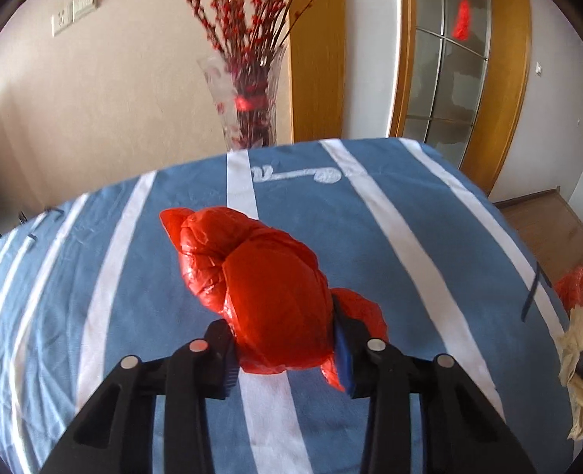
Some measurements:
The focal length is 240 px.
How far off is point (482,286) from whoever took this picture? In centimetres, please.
14.9
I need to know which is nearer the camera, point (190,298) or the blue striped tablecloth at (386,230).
point (190,298)
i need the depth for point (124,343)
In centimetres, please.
12.4
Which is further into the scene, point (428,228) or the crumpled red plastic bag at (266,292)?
point (428,228)
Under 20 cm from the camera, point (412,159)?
no
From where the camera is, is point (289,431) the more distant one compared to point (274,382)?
no
